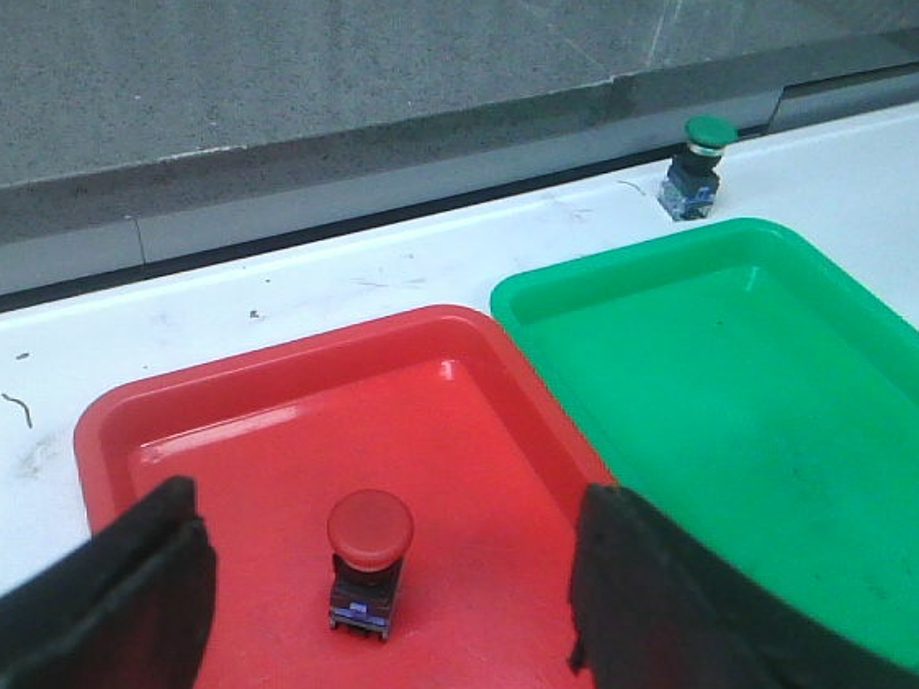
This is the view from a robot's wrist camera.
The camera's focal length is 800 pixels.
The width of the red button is 0.036 m.
